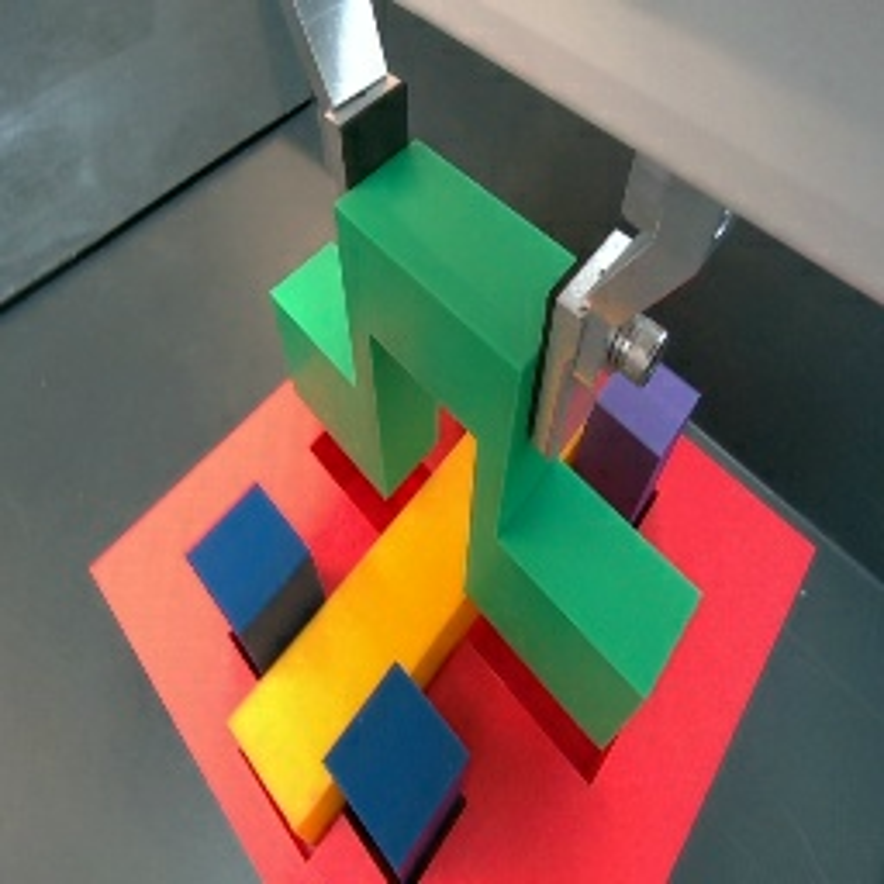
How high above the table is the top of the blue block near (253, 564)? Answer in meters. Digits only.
0.108
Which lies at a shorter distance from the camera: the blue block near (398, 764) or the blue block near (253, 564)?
blue block near (398, 764)
